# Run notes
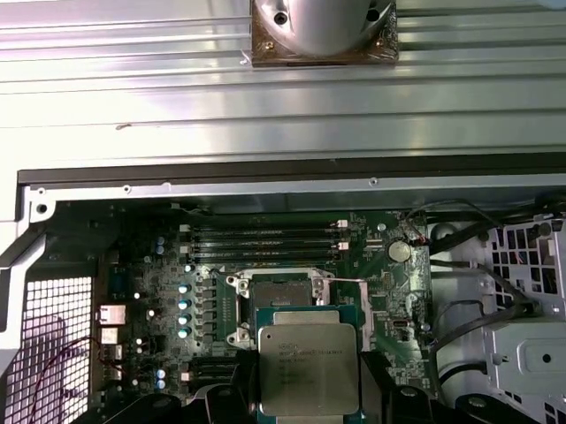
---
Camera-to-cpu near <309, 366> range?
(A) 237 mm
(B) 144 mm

B

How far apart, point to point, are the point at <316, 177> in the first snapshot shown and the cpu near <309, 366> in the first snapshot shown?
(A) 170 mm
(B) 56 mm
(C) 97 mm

C

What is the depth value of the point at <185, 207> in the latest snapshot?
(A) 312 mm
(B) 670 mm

A

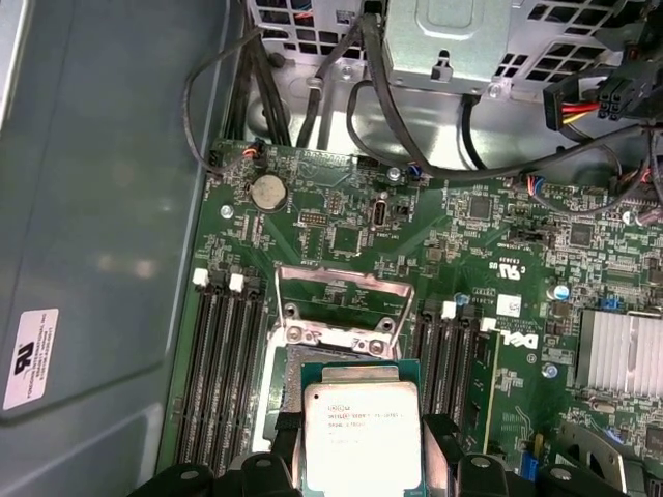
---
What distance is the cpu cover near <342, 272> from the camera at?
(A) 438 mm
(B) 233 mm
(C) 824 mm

B

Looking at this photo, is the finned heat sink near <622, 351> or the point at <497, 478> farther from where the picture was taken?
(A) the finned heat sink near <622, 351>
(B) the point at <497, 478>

A

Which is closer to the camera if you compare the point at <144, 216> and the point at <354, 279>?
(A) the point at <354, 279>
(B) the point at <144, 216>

B

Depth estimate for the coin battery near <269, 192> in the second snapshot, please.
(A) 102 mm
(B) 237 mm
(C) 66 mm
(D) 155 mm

B

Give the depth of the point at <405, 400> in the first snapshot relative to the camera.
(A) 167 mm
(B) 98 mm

B

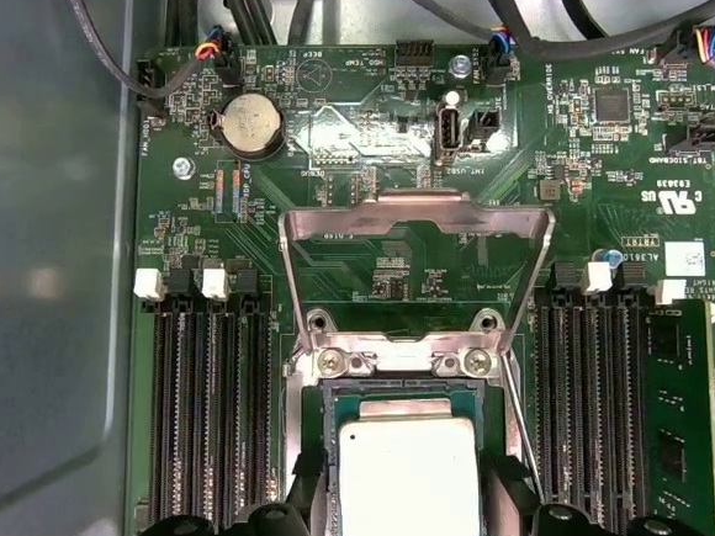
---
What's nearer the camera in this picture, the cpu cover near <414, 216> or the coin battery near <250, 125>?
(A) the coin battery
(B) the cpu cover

B

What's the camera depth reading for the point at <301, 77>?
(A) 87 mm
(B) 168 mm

B

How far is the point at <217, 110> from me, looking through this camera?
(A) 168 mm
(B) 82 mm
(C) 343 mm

A

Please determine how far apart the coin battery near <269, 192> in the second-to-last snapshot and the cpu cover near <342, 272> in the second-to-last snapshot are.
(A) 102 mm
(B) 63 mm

B

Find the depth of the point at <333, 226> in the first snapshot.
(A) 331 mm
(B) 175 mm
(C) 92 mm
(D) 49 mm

A

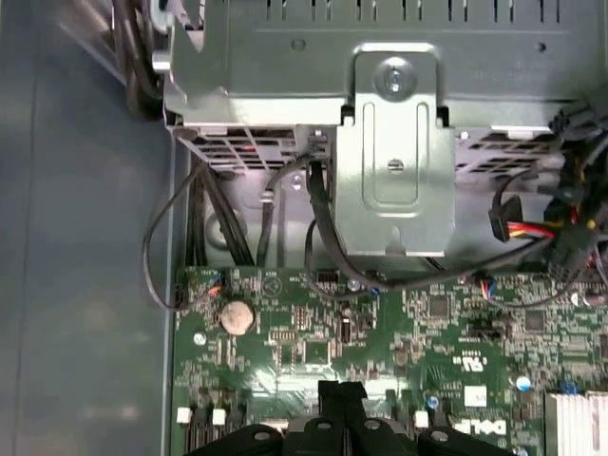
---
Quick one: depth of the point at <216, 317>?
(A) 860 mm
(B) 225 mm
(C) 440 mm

B

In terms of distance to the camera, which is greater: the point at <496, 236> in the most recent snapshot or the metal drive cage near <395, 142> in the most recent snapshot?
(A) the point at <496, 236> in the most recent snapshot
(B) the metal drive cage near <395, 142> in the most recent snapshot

A

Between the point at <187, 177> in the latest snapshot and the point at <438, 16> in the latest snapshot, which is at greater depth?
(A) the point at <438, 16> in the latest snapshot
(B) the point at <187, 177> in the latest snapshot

B

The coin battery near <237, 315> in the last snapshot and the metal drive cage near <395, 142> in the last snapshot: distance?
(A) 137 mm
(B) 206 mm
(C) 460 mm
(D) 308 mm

A

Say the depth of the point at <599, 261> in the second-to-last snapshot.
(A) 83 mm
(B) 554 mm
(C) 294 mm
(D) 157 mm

D

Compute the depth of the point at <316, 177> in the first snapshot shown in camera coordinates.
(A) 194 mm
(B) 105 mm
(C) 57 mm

A

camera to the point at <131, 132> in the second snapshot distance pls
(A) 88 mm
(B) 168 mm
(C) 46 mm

B

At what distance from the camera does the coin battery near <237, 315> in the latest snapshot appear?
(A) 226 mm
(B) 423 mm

A

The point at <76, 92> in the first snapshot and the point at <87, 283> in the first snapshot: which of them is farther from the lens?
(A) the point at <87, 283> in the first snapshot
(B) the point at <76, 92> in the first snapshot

B

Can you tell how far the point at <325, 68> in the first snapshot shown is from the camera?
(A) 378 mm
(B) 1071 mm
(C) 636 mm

A

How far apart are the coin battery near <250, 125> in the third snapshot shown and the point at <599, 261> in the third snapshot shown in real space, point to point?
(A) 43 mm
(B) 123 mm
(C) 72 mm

B

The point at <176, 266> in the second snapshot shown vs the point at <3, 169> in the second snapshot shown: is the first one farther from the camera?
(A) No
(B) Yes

B

